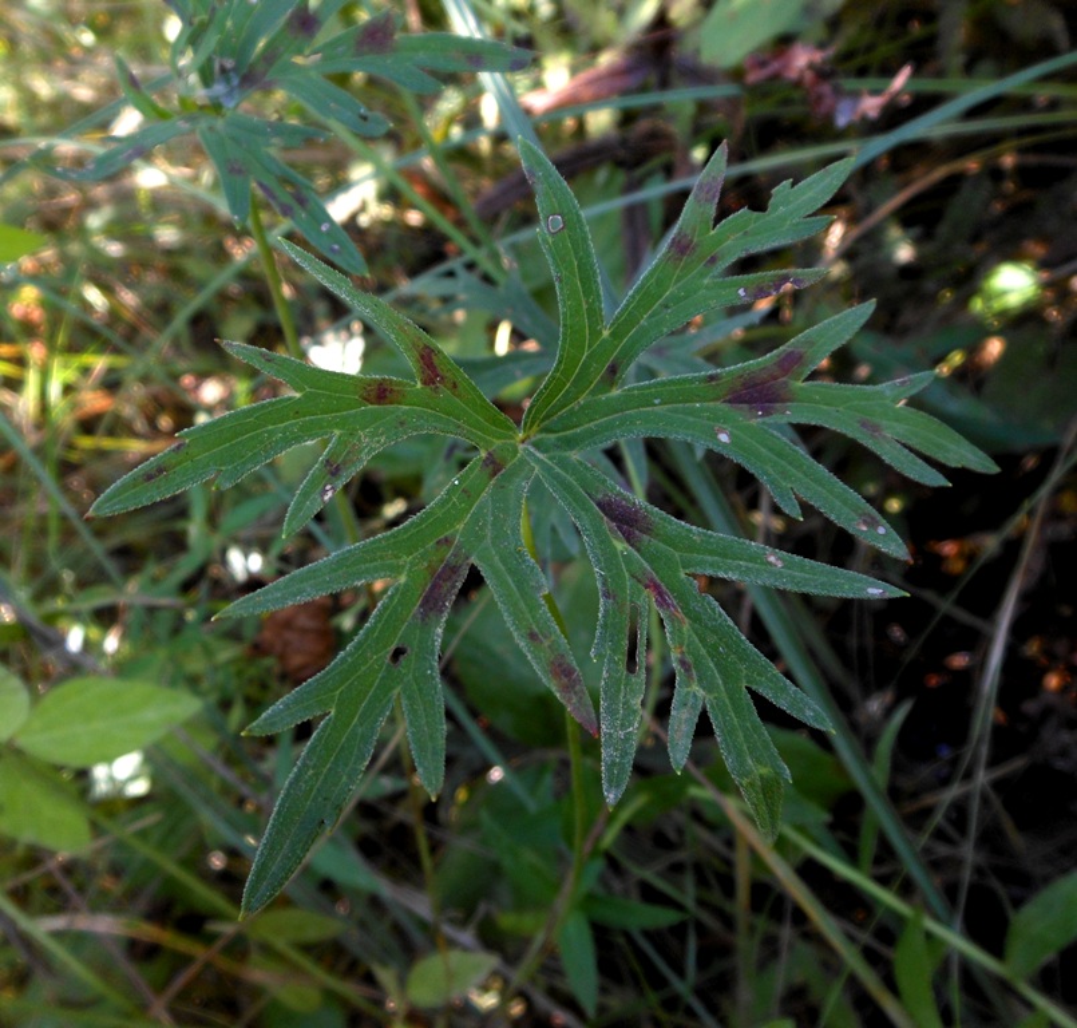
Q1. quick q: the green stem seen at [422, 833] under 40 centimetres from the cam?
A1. yes

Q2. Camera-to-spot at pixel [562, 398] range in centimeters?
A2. Estimated at 16.7 centimetres.

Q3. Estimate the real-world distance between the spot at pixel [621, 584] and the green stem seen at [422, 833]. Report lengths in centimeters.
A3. approx 6.2 centimetres

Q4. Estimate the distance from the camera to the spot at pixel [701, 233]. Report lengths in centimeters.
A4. About 16.7 centimetres.

